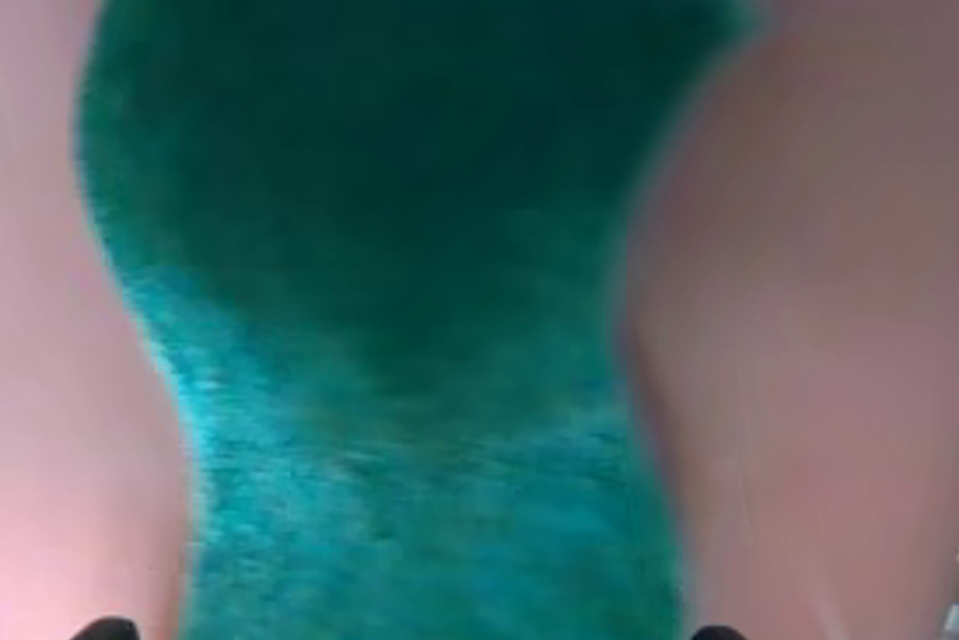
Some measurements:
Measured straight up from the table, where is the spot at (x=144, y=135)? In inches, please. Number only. 1.1
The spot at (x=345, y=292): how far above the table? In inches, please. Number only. 1.1
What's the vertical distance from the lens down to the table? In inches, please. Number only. 5.8
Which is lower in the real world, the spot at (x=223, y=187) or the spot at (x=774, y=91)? spot at (x=774, y=91)
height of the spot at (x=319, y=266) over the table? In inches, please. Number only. 1.1
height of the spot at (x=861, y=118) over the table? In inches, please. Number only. 0.0
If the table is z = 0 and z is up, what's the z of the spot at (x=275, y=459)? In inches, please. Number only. 1.0
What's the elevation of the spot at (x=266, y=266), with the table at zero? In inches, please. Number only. 1.1
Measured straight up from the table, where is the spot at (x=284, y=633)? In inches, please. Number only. 1.1
